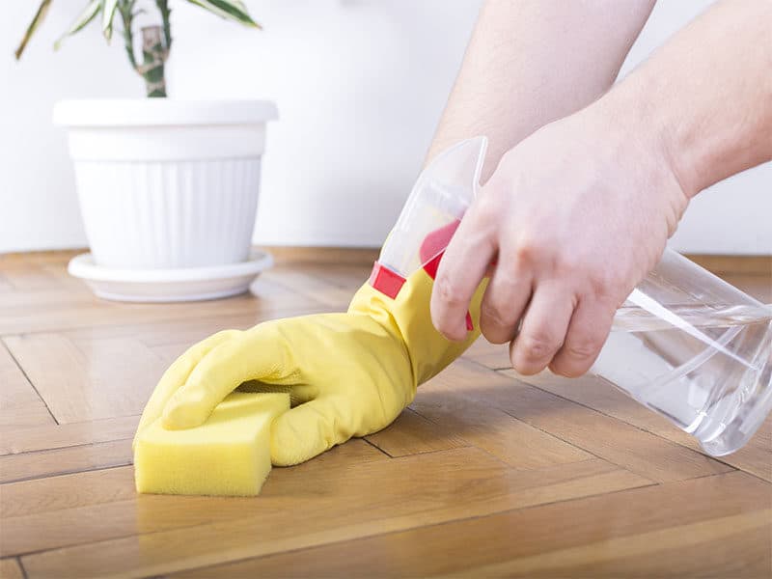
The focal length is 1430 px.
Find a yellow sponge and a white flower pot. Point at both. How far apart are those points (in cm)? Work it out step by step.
Yellow sponge: pixel (211, 450), depth ≈ 68.2 cm
White flower pot: pixel (166, 178), depth ≈ 121.5 cm
Gap in the image plane ≈ 20.0 cm
Depth gap = 121.5 − 68.2 = 53.3 cm
Total distance = √(gap in the image plane² + depth gap²) = √(20.0² + 53.3²) = 56.9 cm
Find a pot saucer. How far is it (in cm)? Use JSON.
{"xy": [170, 280], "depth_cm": 121.7}
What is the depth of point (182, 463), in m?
0.686
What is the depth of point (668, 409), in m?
0.785
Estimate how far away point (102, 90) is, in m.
1.596
